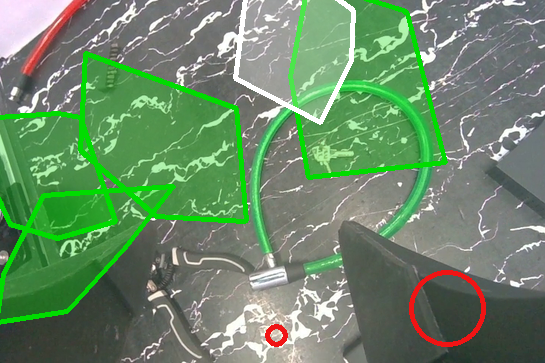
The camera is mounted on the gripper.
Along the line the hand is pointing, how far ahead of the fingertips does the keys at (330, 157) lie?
roughly 17.9 cm
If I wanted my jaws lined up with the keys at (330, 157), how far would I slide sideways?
9.2 cm right
